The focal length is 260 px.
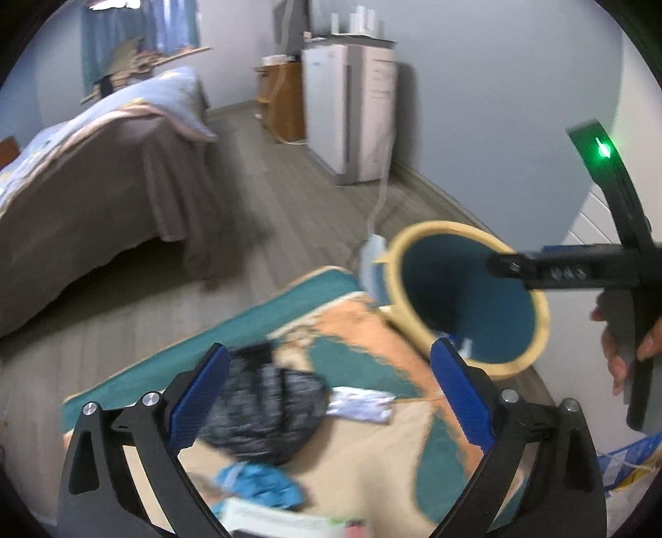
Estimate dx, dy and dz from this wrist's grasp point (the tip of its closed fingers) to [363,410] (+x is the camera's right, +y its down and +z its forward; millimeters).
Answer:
(31, 98, 89)

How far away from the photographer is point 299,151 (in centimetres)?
125.3

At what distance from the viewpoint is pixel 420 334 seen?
245mm

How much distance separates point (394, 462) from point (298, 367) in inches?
5.69

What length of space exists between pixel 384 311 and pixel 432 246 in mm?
177

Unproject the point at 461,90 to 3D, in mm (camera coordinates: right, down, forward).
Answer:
(396, -560, 551)

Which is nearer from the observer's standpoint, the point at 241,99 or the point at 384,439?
the point at 384,439

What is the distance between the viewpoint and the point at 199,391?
0.075 metres

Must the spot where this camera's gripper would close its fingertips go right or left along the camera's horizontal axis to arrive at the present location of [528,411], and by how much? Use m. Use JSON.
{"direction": "right", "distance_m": 0.061}

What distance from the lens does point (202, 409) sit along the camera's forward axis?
0.075 m

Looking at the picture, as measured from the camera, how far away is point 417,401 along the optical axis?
0.746 feet

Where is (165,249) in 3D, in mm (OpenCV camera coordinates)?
(-571, -81, 741)

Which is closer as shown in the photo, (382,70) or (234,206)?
(382,70)

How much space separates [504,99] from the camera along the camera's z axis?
43.7 cm

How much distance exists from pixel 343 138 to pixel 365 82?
230 mm

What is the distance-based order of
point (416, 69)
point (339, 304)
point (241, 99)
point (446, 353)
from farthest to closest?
point (241, 99), point (416, 69), point (339, 304), point (446, 353)

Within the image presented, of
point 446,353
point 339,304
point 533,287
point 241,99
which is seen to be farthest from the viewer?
point 241,99

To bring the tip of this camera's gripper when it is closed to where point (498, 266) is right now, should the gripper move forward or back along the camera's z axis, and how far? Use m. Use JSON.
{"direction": "forward", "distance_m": 0.031}

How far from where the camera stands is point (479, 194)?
675mm

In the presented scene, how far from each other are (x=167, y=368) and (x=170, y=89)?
29.66 inches

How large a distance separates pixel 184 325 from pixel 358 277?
1.531 ft

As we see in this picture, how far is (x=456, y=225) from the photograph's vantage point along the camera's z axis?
14.94 inches

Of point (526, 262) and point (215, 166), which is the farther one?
point (215, 166)

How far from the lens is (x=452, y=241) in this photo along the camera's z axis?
38.7cm

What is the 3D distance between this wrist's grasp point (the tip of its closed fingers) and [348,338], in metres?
0.158

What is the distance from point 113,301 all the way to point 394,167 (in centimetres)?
120.1

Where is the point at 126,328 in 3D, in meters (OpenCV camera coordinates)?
(-0.578, 0.156, 0.533)
